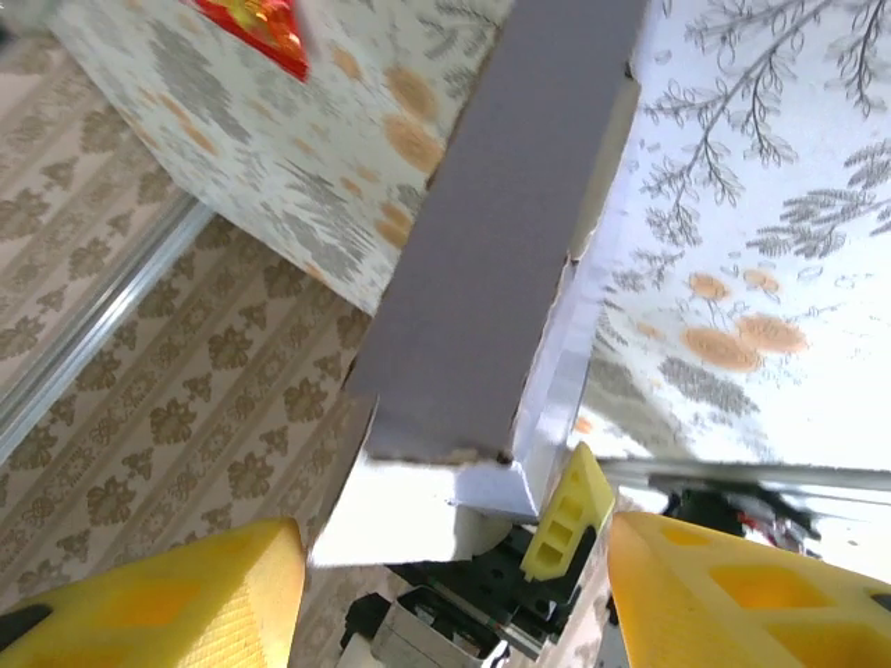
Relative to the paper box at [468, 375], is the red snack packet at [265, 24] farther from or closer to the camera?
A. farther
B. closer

A

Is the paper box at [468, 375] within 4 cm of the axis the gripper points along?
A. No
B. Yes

B

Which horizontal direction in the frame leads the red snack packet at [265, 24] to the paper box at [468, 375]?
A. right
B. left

A

